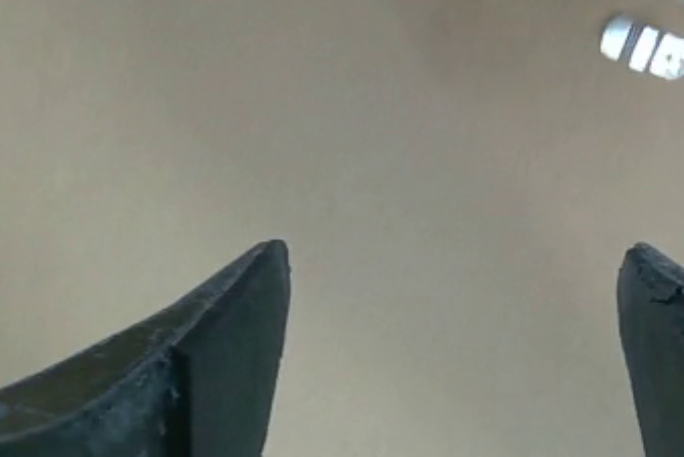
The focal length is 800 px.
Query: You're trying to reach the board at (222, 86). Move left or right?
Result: left
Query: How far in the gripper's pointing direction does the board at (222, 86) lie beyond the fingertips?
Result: approximately 7.3 centimeters
